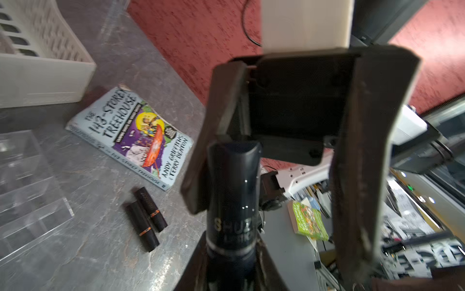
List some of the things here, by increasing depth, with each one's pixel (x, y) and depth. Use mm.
children's paperback book: [120, 124]; 315 mm
green book: [306, 221]; 741 mm

